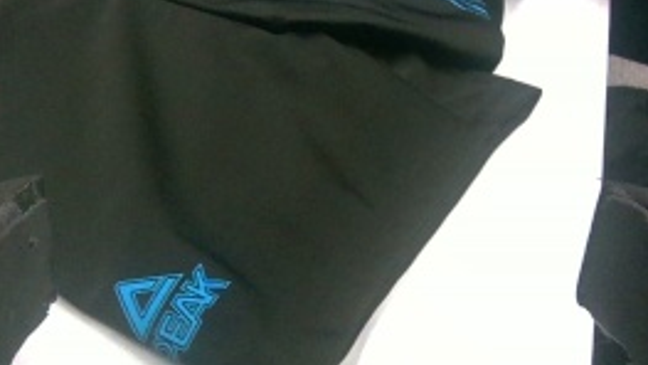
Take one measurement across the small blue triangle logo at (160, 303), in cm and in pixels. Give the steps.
Actual size ≈ 2.2 cm
Edges: (138, 338), (180, 274)
Size in the image = √((180 − 138)² + (338 − 274)²) = 77 px
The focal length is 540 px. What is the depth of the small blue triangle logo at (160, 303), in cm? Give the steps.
Depth = focal length × actual size / size in the image = 540 × 2.2 / 77 = 15.4 cm
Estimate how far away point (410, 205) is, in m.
0.205
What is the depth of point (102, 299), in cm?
16.3
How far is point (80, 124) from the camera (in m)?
0.215
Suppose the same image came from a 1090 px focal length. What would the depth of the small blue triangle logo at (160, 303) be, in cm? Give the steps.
Depth = focal length × actual size / size in the image = 1090 × 2.2 / 77 = 31.1 cm
